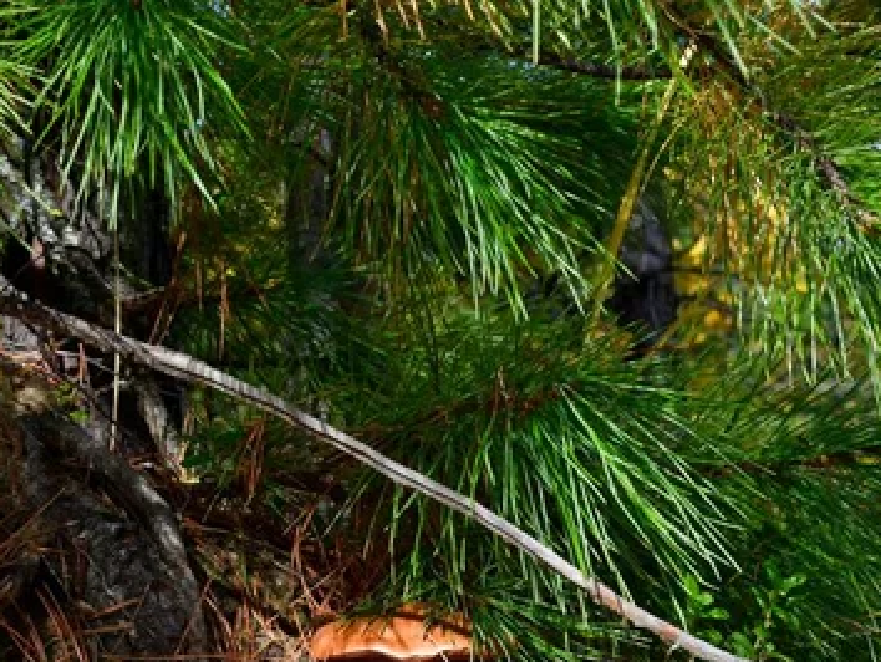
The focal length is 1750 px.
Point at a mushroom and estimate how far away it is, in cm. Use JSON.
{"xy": [394, 650], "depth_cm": 82.2}
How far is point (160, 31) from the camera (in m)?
0.73
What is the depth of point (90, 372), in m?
0.95
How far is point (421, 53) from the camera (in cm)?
80.3
